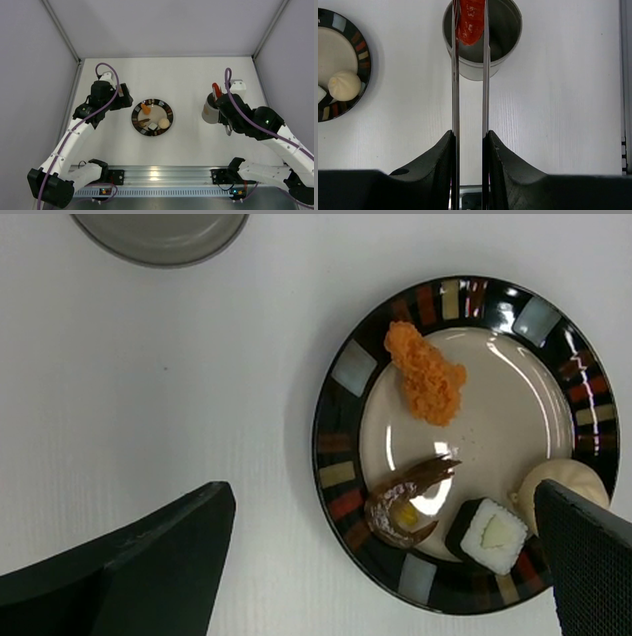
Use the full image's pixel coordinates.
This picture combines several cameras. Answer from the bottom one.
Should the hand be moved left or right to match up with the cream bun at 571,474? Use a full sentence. Compared with the jaws, the cream bun at 571,474 is off to the right.
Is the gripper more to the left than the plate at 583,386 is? Yes
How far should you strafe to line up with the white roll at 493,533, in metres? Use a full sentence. Taken left-right from the claw, the white roll at 493,533 is located 0.074 metres right.
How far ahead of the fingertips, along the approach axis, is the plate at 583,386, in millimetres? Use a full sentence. Depth-wise, along the approach, the plate at 583,386 lies in front of the fingers by 182 millimetres.
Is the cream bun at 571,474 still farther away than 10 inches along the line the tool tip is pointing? No
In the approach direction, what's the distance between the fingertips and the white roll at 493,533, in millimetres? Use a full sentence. The fingertips would come level with the white roll at 493,533 after a forward move of 83 millimetres.
